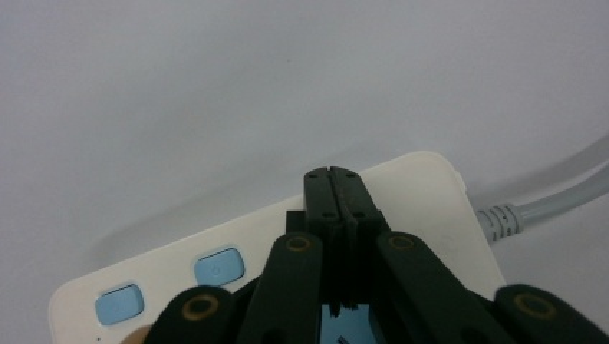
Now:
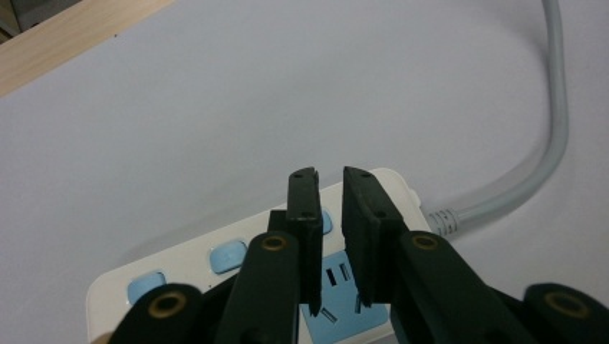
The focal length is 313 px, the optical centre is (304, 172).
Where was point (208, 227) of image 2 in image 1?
[196, 212]
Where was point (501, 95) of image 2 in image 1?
[591, 34]
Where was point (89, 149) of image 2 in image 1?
[39, 108]
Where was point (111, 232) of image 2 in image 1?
[79, 216]
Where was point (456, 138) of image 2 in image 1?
[518, 98]
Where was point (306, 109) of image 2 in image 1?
[317, 54]
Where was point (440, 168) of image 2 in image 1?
[493, 140]
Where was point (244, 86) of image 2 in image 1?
[233, 20]
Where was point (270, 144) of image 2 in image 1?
[270, 103]
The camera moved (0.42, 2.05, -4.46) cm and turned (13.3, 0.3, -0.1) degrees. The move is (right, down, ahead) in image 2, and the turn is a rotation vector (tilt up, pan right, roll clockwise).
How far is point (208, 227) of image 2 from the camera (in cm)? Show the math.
Same point in image 1: (196, 212)
Lens distortion: small
Without the rotation = (196, 212) rotated by (-13.3, -0.3, 0.1) degrees = (188, 289)
Parallax in y = 289 - 227 = 62 px
Pixels from centre = 289 - 172 = 117 px
Depth = (focal length * move down - pixels from centre * move ahead) / parallax = (313 * 2.05 - 117 * (-4.46)) / 62 = (641.65 - (-521.82)) / 62 = 1163.47 / 62 = 18.8 cm
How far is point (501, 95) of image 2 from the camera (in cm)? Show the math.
Same point in image 1: (591, 34)
Lens distortion: small
Without the rotation = (591, 34) rotated by (-13.3, -0.3, 0.1) degrees = (569, 115)
Parallax in x = 569 - 501 = 68 px
Pixels from centre = 569 - 304 = 265 px
Depth = (focal length * move right - pixels from centre * move ahead) / parallax = (313 * 0.42 - 265 * (-4.46)) / 68 = (131.46 - (-1181.9)) / 68 = 1313.36 / 68 = 19.3 cm
